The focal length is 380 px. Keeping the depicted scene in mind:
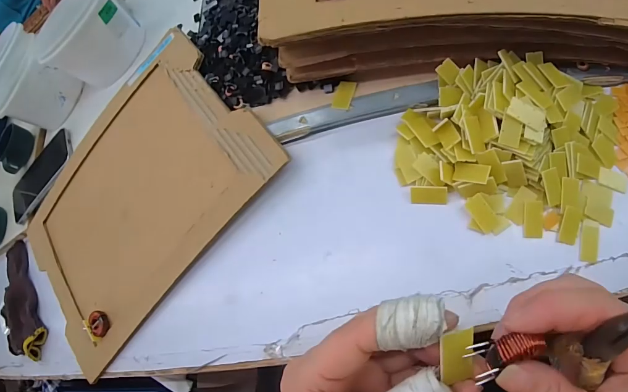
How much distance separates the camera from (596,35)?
0.219m

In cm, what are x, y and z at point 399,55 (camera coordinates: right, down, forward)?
(6.5, -11.8, 29.3)

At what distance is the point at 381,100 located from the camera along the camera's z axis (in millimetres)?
313

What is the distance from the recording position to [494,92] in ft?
0.823

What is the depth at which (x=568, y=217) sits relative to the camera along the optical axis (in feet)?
0.797

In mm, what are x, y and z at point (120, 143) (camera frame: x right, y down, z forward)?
(-218, -67, 386)

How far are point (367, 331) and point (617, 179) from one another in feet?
0.832

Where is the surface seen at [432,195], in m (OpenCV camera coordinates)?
(0.089, -0.002, 0.280)

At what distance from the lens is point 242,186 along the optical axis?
0.321 m

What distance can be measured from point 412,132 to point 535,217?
117 mm

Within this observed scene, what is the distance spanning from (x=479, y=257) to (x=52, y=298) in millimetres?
491

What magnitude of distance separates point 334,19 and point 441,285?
0.211 metres

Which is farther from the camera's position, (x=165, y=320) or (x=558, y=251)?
(x=165, y=320)

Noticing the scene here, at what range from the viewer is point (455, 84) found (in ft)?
0.901

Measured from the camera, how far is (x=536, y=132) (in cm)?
23.8

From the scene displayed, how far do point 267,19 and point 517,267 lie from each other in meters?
0.266

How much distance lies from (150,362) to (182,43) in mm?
337

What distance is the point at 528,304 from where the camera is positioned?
0.126m

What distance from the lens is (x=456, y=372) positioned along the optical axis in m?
0.140
